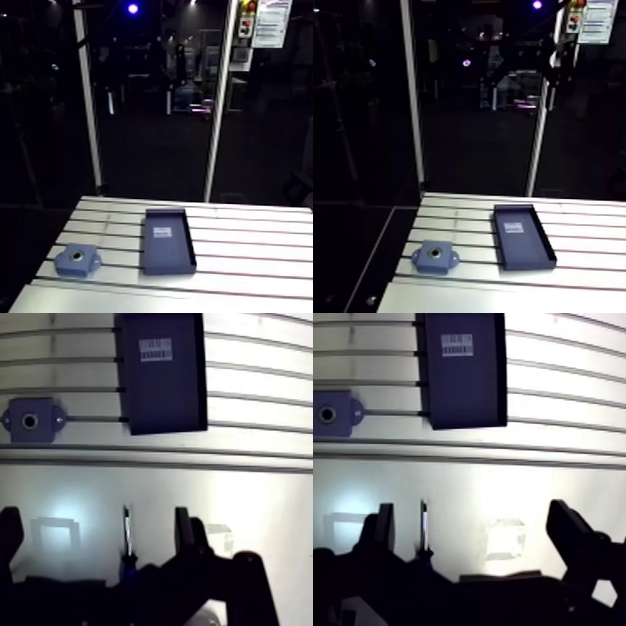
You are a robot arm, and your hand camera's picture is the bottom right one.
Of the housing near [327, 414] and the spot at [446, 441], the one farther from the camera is the spot at [446, 441].
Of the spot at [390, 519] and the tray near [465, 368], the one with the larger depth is the tray near [465, 368].
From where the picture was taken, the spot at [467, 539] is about 24.0 inches away.
